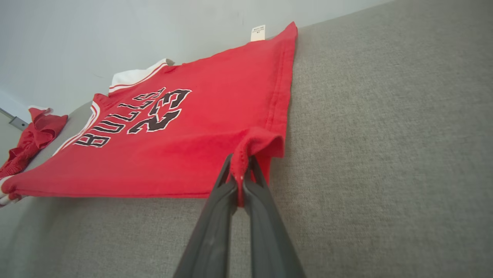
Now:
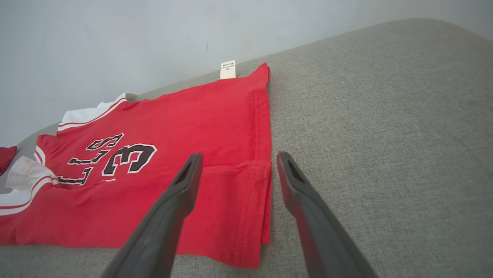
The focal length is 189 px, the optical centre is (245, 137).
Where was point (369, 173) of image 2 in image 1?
[425, 144]
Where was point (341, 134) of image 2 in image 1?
[393, 102]
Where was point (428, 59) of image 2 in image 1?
out of view
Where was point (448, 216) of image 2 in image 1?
out of view
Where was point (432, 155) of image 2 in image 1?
out of view
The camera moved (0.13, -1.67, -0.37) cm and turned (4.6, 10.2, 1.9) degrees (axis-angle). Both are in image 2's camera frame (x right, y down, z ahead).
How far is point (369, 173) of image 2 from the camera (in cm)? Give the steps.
In image 1: (425, 144)
Lens distortion: too large to triangulate
Depth by eye ~ 14.9 cm
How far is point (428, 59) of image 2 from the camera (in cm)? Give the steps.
In image 1: out of view, so can't triangulate
Depth by eye ~ 22.0 cm
